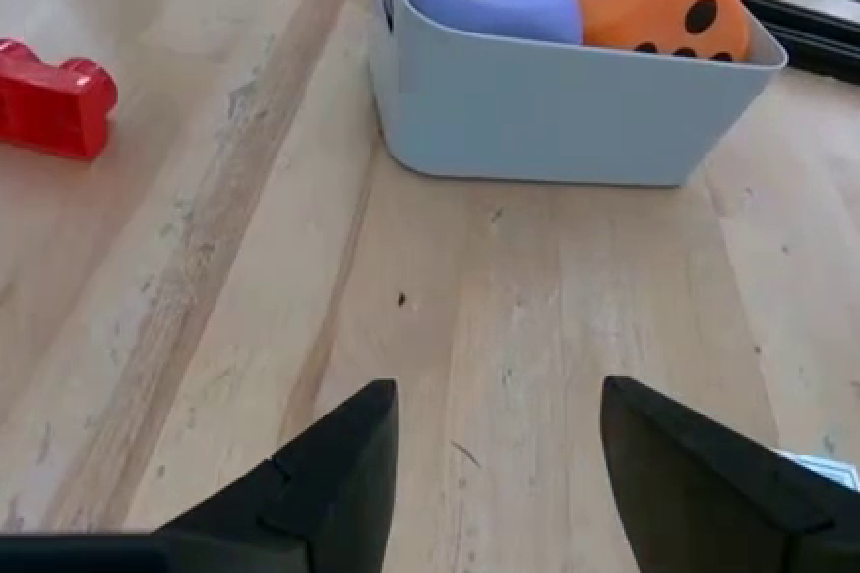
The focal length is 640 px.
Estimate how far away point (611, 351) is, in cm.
27.2
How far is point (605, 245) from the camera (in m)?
0.315
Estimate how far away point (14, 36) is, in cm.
31.9
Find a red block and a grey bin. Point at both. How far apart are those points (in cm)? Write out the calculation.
Red block: pixel (20, 101), depth ≈ 25.7 cm
Grey bin: pixel (504, 109), depth ≈ 28.8 cm
Offset across the image ≈ 20.0 cm
Depth offset = 28.8 − 25.7 = 3.1 cm
Distance = √(offset across the image² + depth offset²) = √(20.0² + 3.1²) = 20.2 cm
